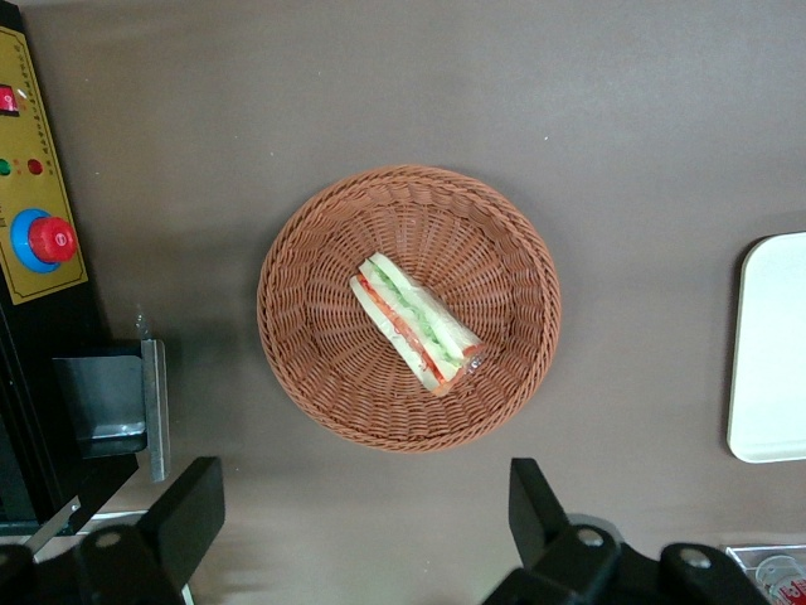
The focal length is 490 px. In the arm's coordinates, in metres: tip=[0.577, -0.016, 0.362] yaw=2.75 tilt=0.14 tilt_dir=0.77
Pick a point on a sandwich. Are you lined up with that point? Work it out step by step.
Sandwich: at (432, 340)
Going straight down, the gripper lands at: (410, 263)
Error right in the picture: about 0.022 m
Error up in the picture: about -0.048 m
Picture right, in the arm's axes = (cos(yaw), sin(yaw)) = (cos(2.75), sin(2.75)) = (-0.924, 0.382)
Picture up, in the arm's axes = (-sin(yaw), cos(yaw)) = (-0.382, -0.924)
Move = error right * picture right + error up * picture up = 0.022 * (-0.924, 0.382) + (-0.048) * (-0.382, -0.924) = (-0.002, 0.053) m
Target = tip + move = (0.577, -0.016) + (-0.002, 0.053) = (0.575, 0.037) m
Distance to move = sqrt((-0.002)^2 + 0.053^2) = 0.053 m
Lined up (within 0.02 m)? 0.053 >= 0.02, so no
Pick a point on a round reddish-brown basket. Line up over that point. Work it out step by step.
Round reddish-brown basket: at (451, 232)
Going straight down, the gripper lands at: (410, 263)
Error right in the picture: about 0.040 m
Error up in the picture: about 0.031 m
Picture right, in the arm's axes = (cos(yaw), sin(yaw)) = (cos(2.75), sin(2.75)) = (-0.924, 0.382)
Picture up, in the arm's axes = (-sin(yaw), cos(yaw)) = (-0.382, -0.924)
Move = error right * picture right + error up * picture up = 0.040 * (-0.924, 0.382) + 0.031 * (-0.382, -0.924) = (-0.049, -0.013) m
Target = tip + move = (0.577, -0.016) + (-0.049, -0.013) = (0.528, -0.029) m
Distance to move = sqrt((-0.049)^2 + (-0.013)^2) = 0.051 m
Lined up before moving (within 0.02 m)? 0.051 >= 0.02, so no
